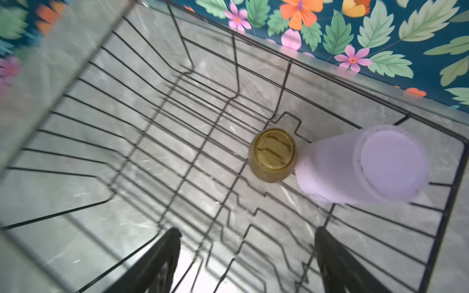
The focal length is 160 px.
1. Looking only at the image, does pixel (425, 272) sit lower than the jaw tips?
Yes.
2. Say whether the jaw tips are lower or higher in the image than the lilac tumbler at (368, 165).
Lower.
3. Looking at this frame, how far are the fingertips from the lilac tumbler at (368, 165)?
Approx. 4.3 inches.
